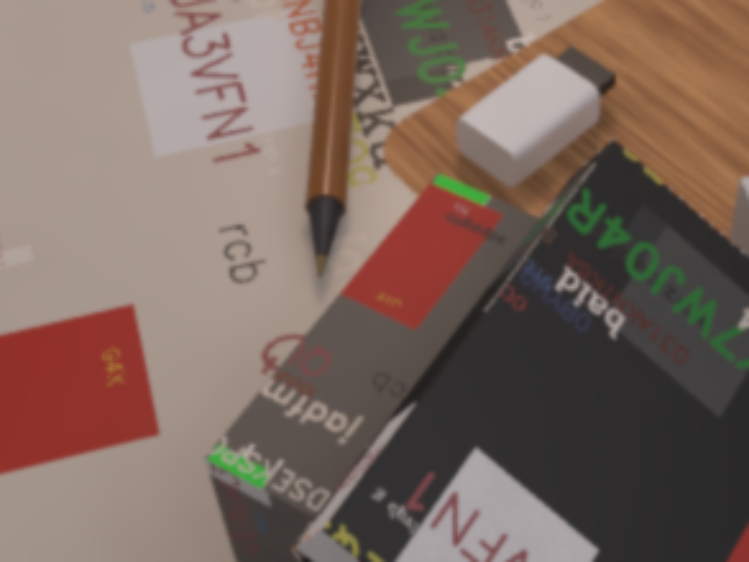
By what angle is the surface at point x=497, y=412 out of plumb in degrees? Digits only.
61

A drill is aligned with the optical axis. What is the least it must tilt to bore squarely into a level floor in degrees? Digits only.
38

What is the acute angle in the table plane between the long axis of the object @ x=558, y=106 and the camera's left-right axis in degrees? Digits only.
44

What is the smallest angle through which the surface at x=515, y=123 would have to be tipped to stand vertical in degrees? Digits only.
89

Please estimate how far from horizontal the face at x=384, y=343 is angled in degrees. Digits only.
0

